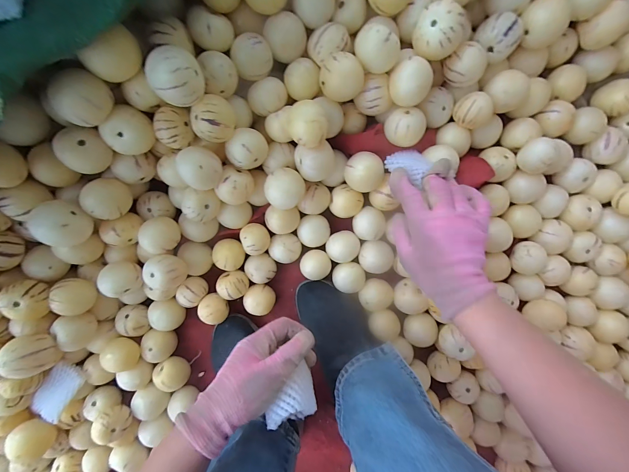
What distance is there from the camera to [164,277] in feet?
1.194

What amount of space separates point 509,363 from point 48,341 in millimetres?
537

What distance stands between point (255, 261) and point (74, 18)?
299 mm

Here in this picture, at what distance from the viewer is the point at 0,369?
0.331m

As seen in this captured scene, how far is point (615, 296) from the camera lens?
16.85 inches

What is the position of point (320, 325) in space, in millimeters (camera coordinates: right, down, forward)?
(9, 134, 423)

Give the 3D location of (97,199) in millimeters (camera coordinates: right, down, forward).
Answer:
(-254, -42, 330)

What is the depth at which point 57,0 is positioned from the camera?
226 millimetres

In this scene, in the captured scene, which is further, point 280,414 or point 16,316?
point 16,316

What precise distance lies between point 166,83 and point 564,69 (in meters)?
0.513

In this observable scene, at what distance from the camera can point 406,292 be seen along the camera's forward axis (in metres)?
0.409

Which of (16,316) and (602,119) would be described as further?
(602,119)

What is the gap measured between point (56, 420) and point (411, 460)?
491mm

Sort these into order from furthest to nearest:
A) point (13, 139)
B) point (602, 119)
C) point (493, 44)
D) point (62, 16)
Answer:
point (602, 119) > point (493, 44) > point (13, 139) > point (62, 16)

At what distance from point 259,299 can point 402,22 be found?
0.411 meters

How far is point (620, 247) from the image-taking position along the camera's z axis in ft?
1.410

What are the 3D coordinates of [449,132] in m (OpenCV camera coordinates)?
(0.184, -0.140, 0.382)

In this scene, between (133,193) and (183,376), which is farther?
(183,376)

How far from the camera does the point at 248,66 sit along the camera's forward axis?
1.064 feet

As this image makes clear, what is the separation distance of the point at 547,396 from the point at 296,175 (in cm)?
33.0

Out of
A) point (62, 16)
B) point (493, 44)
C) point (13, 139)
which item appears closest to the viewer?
point (62, 16)

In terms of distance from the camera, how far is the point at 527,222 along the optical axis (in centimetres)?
41.6

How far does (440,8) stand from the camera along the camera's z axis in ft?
0.980
